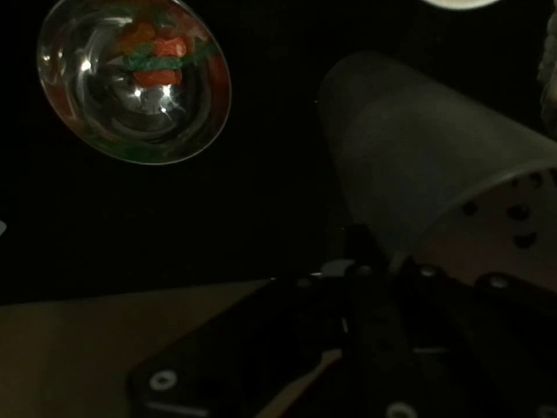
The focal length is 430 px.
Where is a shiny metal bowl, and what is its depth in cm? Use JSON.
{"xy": [90, 111], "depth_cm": 29.1}
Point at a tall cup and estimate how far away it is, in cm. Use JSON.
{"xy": [433, 140], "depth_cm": 14.5}
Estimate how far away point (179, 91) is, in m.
0.32
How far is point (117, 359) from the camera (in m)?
0.42
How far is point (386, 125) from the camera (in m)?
0.17
